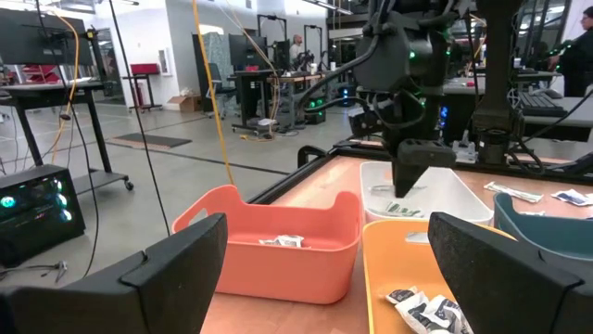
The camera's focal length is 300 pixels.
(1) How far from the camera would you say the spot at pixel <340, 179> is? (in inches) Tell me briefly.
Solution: Depth: 26.0 inches.
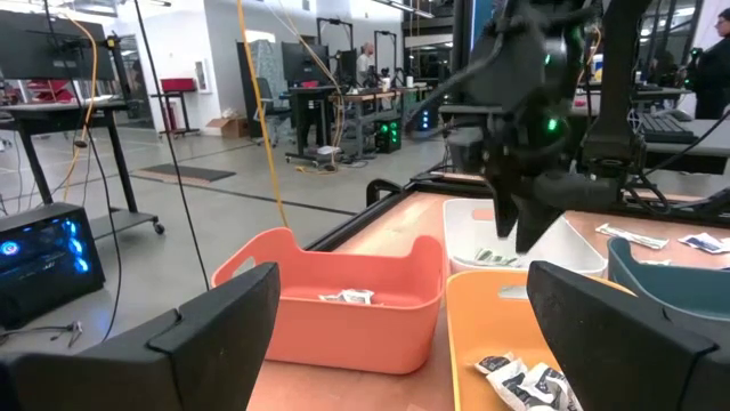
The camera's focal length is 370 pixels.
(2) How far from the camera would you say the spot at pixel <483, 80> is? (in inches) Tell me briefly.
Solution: Depth: 11.8 inches.
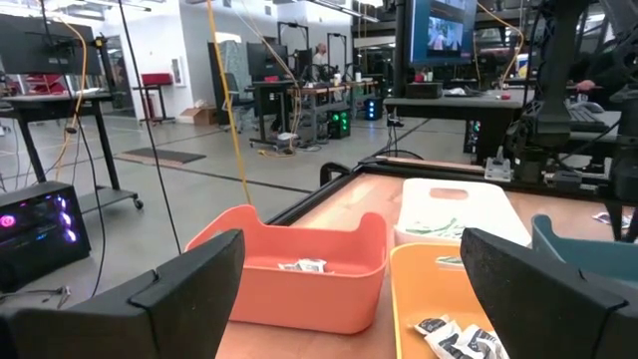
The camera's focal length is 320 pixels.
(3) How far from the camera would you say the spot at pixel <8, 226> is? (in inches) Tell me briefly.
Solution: Depth: 60.5 inches.
